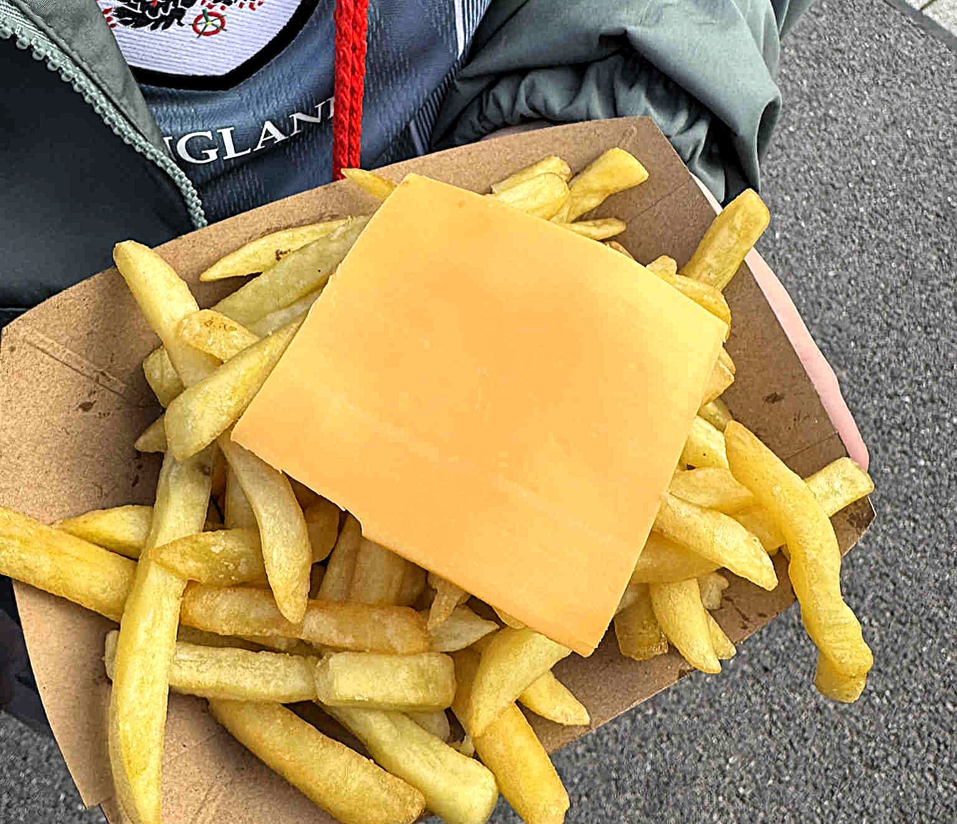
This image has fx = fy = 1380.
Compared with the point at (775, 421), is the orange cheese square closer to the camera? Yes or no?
yes
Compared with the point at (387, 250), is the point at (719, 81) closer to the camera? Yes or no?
no
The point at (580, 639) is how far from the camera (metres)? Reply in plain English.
It's 0.308 m away.
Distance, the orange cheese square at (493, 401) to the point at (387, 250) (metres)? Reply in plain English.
Around 0.045 m.
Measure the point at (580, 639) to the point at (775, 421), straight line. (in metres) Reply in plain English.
It's about 0.103 m.
